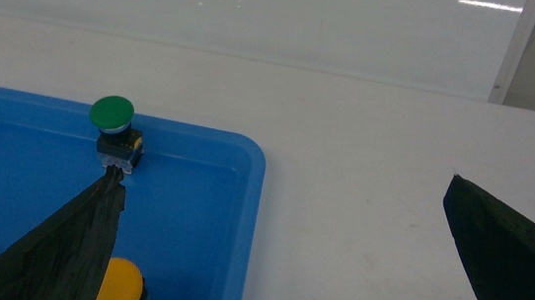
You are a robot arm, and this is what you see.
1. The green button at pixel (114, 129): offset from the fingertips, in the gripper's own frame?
left by 5.0 inches, down by 4.7 inches, forward by 7.8 inches
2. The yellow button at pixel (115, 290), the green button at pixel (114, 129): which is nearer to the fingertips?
the yellow button
